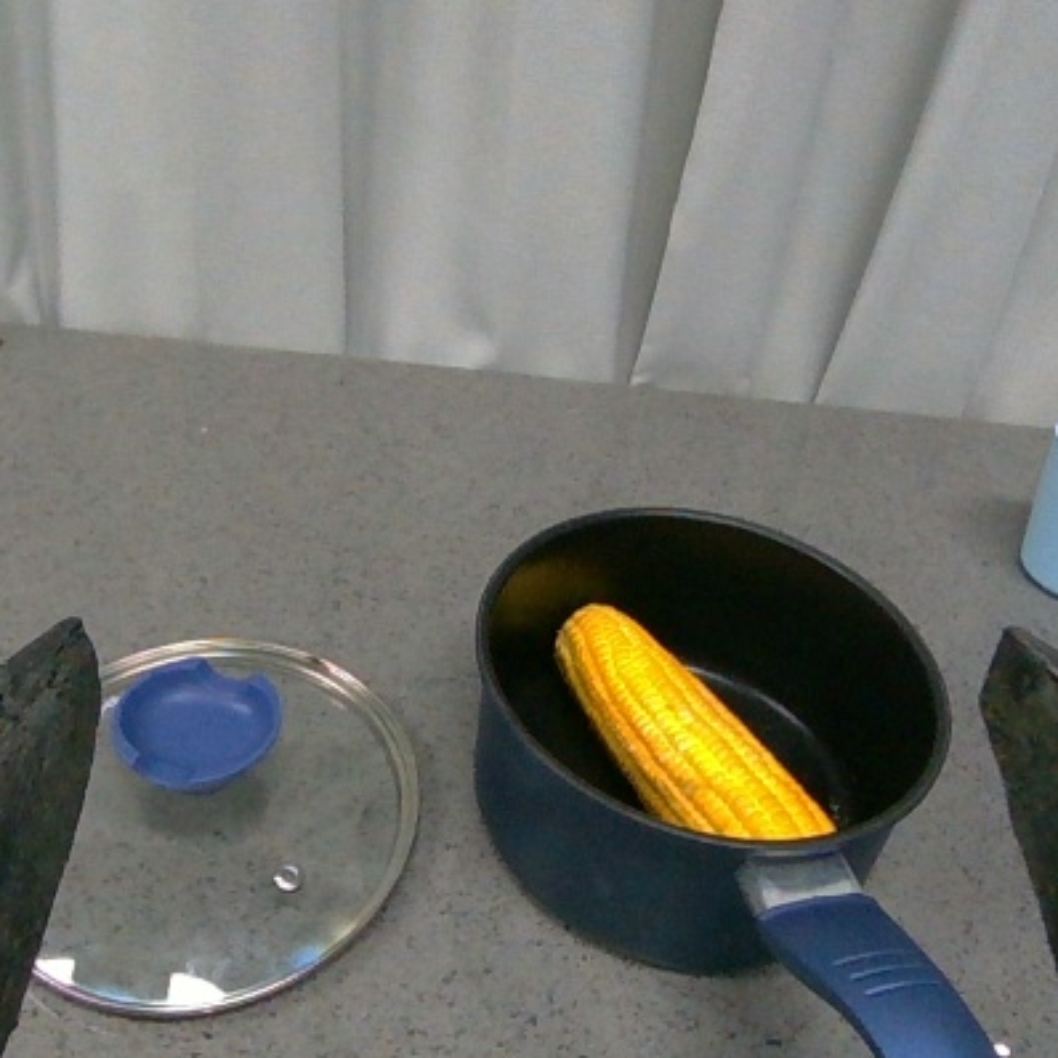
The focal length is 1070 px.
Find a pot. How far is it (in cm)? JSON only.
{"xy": [812, 655], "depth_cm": 44.6}
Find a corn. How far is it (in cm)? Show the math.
Position in the image: (705, 774)
Edge pixels: (637, 789), (721, 704)
Size in the image = sqrt((721 - 637)**2 + (789 - 704)**2) = 120 px
True size ~ 4.5 cm
Depth = focal length * true size / size in the image = 1070 * 4.5 / 120 = 40.1 cm
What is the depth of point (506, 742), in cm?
36.6
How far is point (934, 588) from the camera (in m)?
0.564
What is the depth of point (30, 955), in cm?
8.7
